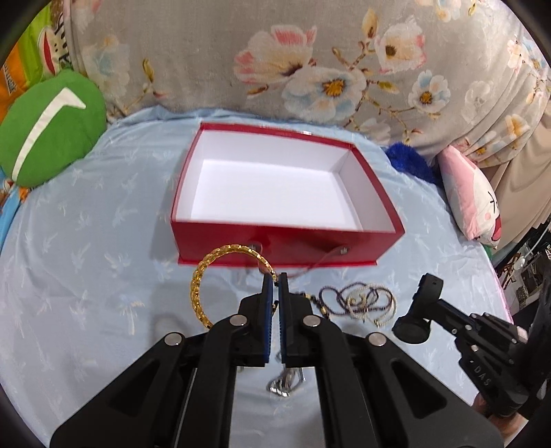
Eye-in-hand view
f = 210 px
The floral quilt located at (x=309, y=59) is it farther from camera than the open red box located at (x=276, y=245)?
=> yes
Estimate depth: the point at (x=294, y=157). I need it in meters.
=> approximately 0.440 m
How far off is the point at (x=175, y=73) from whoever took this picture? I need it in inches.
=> approximately 14.7 in
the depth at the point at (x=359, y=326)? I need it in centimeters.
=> approximately 26.5 cm
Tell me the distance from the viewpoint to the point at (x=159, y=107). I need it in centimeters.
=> approximately 43.6 cm
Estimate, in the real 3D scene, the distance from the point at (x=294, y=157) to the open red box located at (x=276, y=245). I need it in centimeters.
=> approximately 25.1 cm
